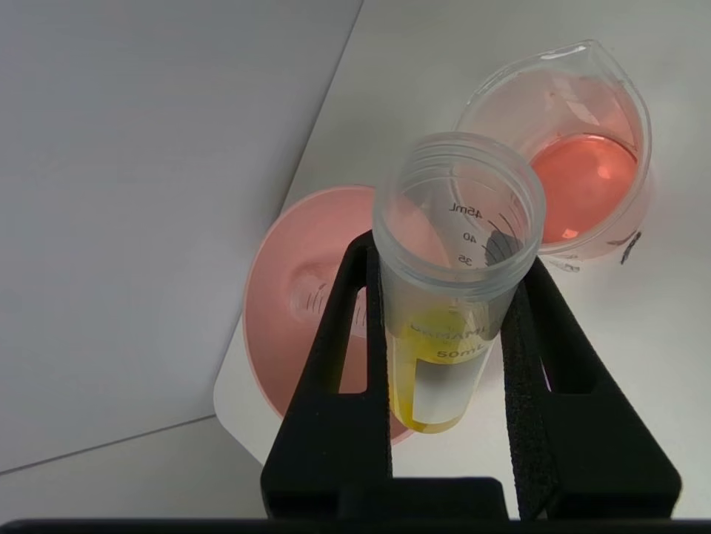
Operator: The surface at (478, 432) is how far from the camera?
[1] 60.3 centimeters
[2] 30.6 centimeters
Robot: 2
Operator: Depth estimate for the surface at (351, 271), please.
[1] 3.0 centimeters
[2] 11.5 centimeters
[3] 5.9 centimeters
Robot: 2
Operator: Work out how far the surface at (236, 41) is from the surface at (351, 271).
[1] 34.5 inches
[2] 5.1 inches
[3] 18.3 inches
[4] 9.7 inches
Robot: 4
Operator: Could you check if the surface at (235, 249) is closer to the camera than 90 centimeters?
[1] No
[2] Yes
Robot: 2
